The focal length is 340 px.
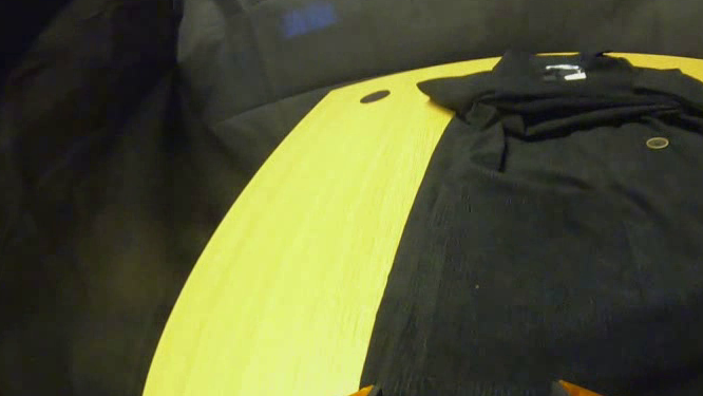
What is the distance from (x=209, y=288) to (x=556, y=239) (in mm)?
278

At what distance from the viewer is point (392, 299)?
17.9 centimetres

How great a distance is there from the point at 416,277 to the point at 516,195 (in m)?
0.087

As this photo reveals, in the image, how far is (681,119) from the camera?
18.2 centimetres

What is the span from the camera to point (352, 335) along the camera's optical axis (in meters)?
0.178

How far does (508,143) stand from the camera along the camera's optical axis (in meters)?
0.256

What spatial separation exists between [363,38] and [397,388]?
2.467 ft

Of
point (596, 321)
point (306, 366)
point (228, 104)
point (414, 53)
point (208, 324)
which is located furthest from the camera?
point (228, 104)

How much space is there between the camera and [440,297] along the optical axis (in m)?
0.163

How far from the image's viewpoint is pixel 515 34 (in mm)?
559

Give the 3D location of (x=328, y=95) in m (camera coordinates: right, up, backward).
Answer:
(-0.057, 0.229, -0.641)

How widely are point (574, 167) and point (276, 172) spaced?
12.93 inches

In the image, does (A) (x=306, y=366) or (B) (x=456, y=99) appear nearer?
(A) (x=306, y=366)

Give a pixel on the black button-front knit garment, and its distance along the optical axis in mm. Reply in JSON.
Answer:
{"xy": [588, 268], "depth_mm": 131}

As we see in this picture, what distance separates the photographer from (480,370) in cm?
12.0

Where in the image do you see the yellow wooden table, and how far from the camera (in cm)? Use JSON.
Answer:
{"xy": [282, 268], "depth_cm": 25.5}

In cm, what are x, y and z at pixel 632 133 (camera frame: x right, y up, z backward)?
(22.4, 7.5, -20.2)

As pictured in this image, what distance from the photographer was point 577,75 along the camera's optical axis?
34.0cm

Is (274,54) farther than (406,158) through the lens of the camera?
Yes
